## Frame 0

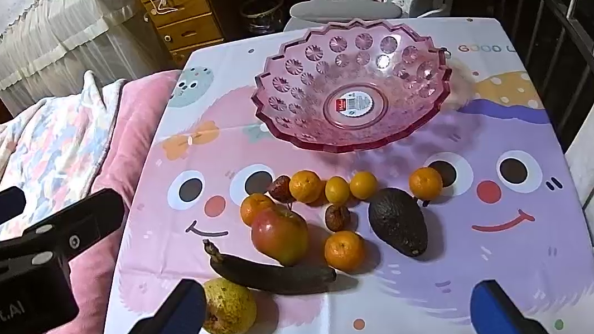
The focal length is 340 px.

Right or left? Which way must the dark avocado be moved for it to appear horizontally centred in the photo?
left
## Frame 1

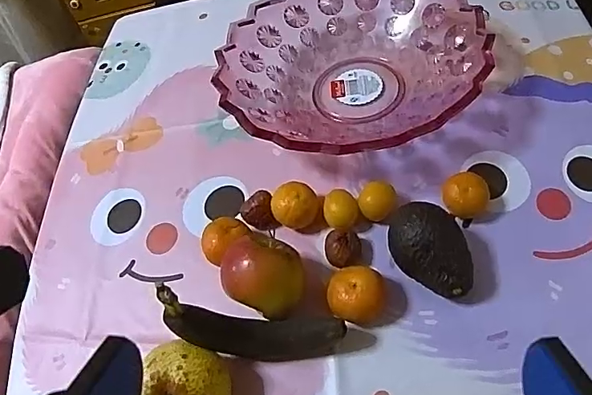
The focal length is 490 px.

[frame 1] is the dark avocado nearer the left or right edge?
right
